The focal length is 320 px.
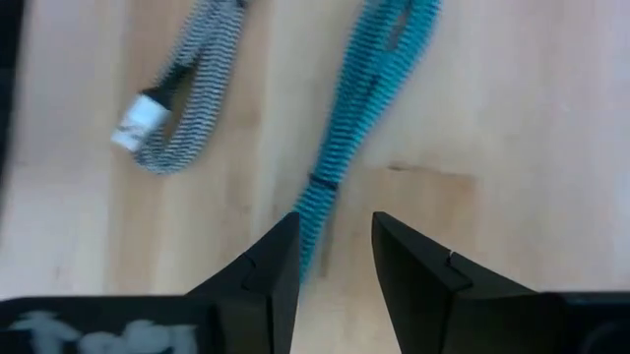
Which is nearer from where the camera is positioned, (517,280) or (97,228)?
(517,280)

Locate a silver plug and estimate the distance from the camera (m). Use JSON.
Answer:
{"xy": [142, 117], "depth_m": 0.128}

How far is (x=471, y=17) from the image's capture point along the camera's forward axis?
4.78 inches

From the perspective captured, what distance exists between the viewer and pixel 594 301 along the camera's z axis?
0.119 ft

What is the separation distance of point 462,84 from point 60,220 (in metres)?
0.192

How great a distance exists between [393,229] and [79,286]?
0.494 feet

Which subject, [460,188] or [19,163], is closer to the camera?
[460,188]

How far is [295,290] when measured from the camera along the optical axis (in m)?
0.085

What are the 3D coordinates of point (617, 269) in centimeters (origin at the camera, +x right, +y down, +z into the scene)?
(10.1, 3.1, 10.5)

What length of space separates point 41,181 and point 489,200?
0.205 meters

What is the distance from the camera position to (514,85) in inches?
4.58

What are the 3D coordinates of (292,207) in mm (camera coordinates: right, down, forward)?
(-8, 13, 130)

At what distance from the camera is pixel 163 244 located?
142mm

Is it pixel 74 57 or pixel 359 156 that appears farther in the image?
pixel 74 57

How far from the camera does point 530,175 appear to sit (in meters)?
0.113

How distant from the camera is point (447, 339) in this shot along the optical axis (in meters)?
0.064

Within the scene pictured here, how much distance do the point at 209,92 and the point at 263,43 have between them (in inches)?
1.26

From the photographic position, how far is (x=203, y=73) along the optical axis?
0.132m
